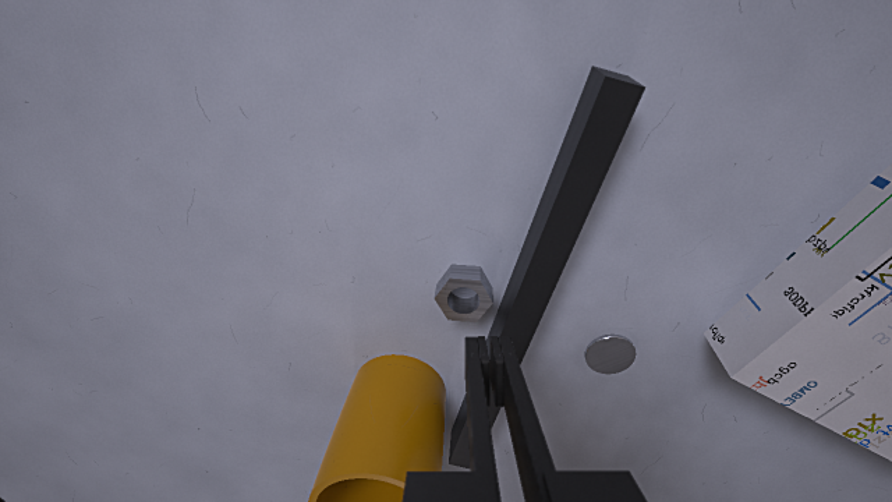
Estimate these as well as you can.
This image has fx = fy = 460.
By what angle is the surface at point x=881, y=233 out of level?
about 90°
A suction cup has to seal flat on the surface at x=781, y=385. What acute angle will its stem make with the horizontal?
about 90°
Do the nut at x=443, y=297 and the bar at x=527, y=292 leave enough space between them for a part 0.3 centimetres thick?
yep
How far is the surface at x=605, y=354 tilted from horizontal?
about 0°
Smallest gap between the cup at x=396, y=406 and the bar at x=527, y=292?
about 0.7 centimetres
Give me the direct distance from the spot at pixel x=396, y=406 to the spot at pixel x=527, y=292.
about 6.8 centimetres
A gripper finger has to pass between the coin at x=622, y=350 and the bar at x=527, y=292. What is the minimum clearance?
about 2.9 centimetres
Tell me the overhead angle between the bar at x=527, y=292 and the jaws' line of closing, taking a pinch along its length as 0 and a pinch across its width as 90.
about 75°
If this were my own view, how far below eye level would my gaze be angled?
about 60°
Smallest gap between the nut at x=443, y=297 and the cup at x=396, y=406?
about 3.3 centimetres
